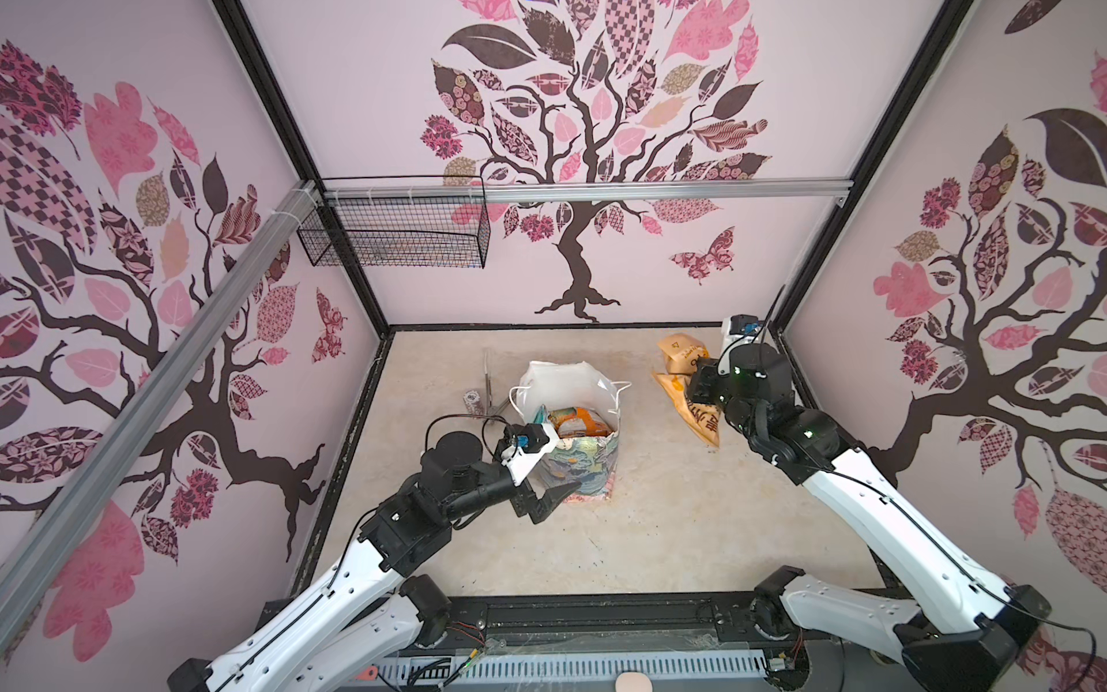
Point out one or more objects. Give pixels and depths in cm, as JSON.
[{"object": "metal tongs", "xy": [487, 380], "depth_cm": 109.5}]
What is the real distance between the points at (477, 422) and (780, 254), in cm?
91.3
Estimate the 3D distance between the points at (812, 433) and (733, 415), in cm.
10.1
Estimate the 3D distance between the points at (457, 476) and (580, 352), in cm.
71.5
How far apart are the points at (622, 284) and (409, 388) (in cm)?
65.1
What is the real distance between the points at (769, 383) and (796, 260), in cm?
80.6
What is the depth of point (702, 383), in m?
0.640
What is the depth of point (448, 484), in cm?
50.5
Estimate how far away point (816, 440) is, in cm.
48.7
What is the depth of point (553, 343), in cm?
121.9
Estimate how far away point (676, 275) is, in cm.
116.3
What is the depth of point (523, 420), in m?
0.754
